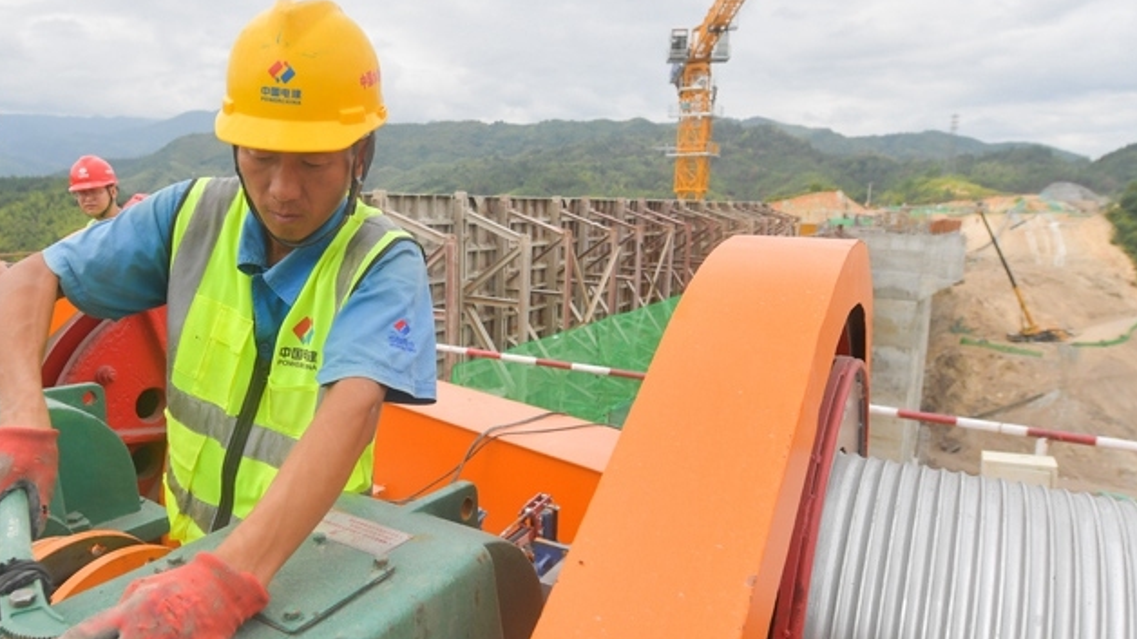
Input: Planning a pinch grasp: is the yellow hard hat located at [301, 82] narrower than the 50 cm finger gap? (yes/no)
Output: Yes
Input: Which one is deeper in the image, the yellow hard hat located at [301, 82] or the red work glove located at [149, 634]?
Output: The yellow hard hat
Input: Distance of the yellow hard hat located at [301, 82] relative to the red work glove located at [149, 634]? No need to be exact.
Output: About 68 cm
